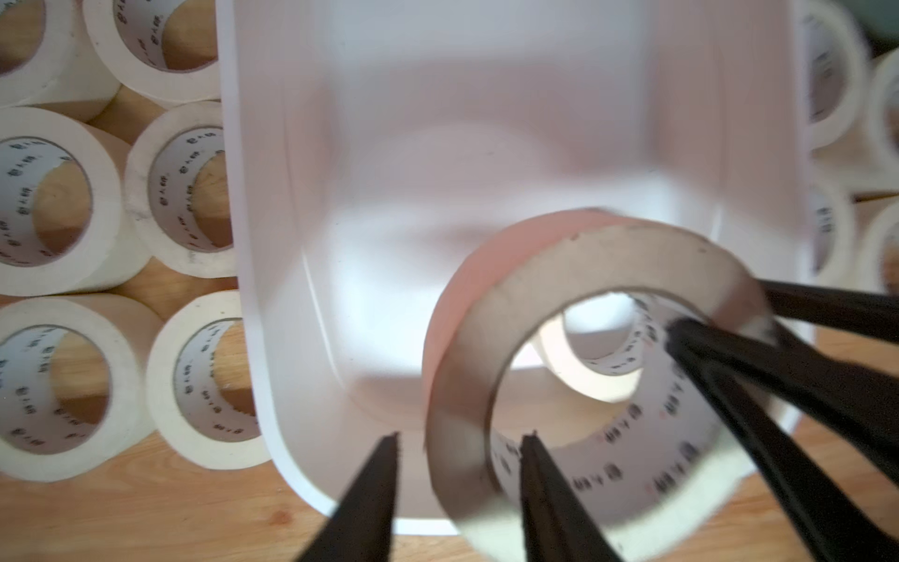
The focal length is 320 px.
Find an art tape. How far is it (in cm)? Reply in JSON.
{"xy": [213, 434], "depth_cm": 22.1}
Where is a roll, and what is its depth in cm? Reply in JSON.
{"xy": [104, 239], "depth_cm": 21.1}
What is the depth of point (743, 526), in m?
0.289
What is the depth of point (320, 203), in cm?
24.8
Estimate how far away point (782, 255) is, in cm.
20.1
